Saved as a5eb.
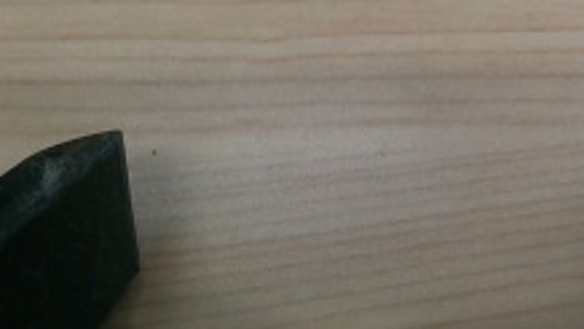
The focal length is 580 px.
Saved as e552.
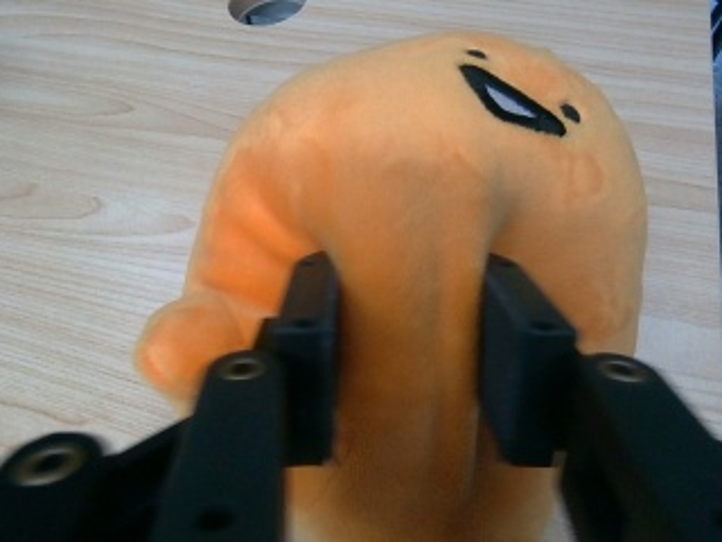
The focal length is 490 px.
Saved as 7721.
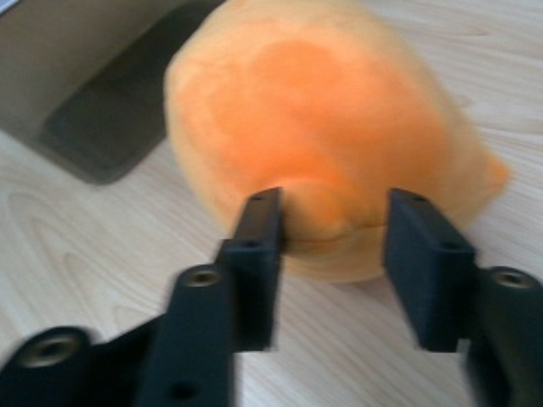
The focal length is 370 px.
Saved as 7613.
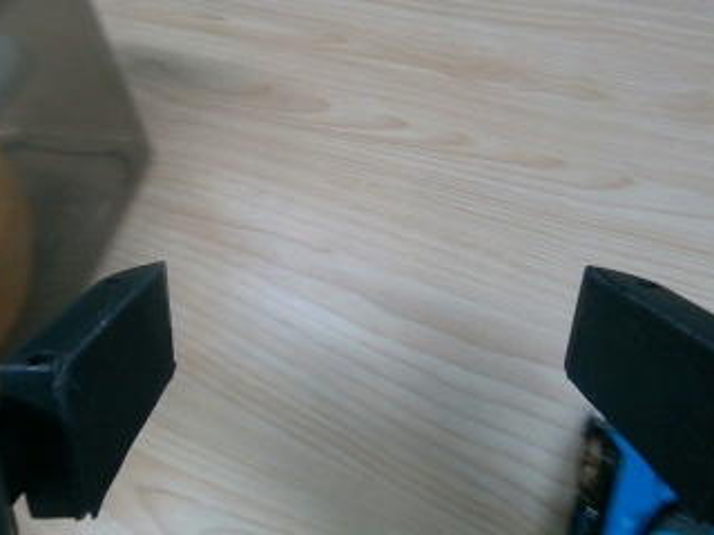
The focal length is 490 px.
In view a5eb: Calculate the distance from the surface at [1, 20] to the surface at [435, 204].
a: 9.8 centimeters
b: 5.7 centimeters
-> a: 9.8 centimeters
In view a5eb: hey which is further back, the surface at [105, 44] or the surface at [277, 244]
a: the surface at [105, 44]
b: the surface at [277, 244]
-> a: the surface at [105, 44]
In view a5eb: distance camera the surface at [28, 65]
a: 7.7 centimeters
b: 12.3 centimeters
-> b: 12.3 centimeters
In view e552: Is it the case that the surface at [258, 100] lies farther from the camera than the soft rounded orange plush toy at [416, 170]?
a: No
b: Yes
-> b: Yes
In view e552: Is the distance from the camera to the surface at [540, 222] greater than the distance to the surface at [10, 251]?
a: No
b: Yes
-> a: No
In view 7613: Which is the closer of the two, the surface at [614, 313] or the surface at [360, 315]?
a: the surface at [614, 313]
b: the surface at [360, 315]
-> a: the surface at [614, 313]
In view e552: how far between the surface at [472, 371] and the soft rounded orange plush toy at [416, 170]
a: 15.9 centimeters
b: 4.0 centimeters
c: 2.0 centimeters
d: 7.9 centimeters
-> b: 4.0 centimeters
